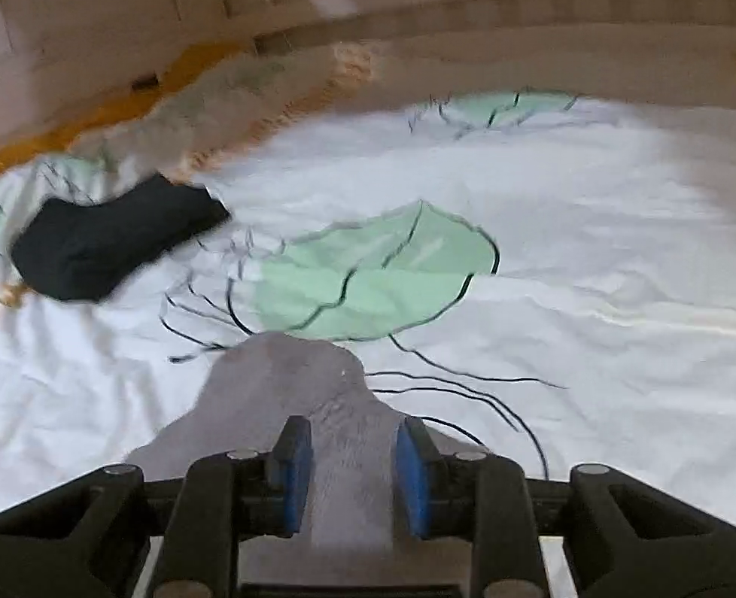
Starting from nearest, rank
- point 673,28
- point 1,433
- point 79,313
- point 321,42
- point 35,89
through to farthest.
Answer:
point 1,433 → point 79,313 → point 673,28 → point 35,89 → point 321,42

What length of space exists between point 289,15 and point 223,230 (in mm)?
870

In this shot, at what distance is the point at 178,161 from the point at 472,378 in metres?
0.707

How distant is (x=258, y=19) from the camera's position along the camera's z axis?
1.283 metres

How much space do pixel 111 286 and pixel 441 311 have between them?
0.354 meters

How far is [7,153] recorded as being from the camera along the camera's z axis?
902mm

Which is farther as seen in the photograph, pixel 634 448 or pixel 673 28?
pixel 673 28

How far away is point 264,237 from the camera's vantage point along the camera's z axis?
58.4 centimetres

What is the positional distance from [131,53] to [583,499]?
137.1 cm

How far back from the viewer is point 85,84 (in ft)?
3.516

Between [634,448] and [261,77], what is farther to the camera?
[261,77]

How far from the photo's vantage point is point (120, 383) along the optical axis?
388mm

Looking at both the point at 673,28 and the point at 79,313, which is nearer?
the point at 79,313

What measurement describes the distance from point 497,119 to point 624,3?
0.491 m

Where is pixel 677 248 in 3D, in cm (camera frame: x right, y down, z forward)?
(24.5, -4.0, 39.4)

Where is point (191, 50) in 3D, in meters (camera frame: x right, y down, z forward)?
(-0.440, -0.626, 1.266)

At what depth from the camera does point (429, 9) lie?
1.107 m

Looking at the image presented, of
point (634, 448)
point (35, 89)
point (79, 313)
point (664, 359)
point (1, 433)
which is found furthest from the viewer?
point (35, 89)

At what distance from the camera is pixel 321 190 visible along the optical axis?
650 mm

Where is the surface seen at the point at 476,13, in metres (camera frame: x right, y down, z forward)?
(0.233, -0.603, 1.063)

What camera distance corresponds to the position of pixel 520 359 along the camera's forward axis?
32.7 centimetres

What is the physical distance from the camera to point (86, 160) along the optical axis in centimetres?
84.5

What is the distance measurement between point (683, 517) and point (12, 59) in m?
1.276
